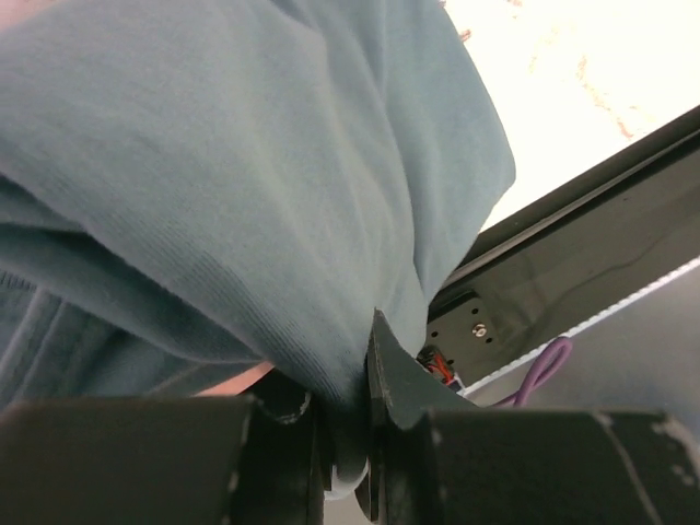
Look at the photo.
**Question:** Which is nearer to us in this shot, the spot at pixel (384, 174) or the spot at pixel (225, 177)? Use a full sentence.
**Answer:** From the camera's viewpoint, the closer of the spot at pixel (384, 174) and the spot at pixel (225, 177) is the spot at pixel (225, 177).

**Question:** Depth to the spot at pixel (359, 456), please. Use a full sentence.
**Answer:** Along the camera's viewing axis, the spot at pixel (359, 456) is 4.0 inches out.

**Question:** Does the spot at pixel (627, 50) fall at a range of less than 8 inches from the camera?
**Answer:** no

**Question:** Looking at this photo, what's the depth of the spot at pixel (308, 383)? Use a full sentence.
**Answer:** Seen from the camera, the spot at pixel (308, 383) lies at a depth of 3.3 inches.

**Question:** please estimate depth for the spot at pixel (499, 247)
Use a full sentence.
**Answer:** From where the picture was taken, the spot at pixel (499, 247) is about 14.1 inches away.

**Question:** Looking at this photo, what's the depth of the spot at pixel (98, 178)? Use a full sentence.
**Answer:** The distance between the camera and the spot at pixel (98, 178) comes out to 3.1 inches.

